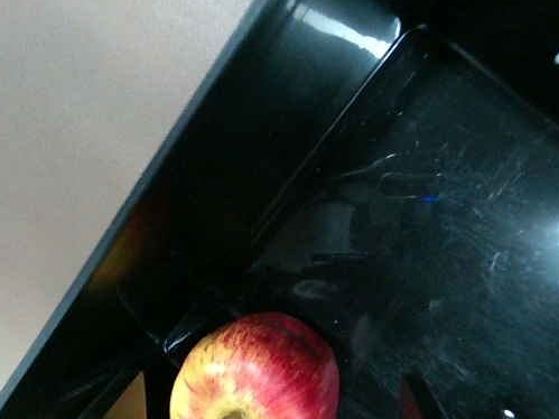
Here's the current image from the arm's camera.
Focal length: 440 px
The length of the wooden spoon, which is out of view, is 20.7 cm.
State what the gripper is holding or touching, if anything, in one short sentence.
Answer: The gripper doesn't appear to be holding anything.
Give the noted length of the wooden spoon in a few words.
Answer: 20.7 cm
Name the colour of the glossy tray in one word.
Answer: Black
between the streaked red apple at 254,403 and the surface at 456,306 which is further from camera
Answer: The surface at 456,306
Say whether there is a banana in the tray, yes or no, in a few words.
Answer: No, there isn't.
